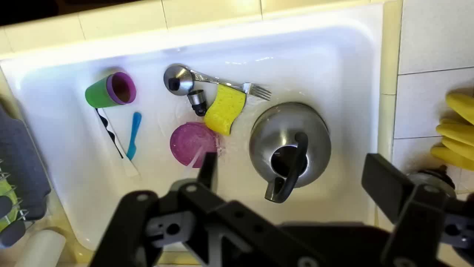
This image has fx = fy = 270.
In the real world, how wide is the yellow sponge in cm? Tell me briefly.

roughly 7.1 cm

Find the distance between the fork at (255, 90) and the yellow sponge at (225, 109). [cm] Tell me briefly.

Roughly 8.6 cm.

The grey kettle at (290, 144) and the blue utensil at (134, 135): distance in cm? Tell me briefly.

Estimated: 43.5 cm.

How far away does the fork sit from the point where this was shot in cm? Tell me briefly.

63.5 cm.

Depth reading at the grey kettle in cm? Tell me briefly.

Depth: 55.0 cm.

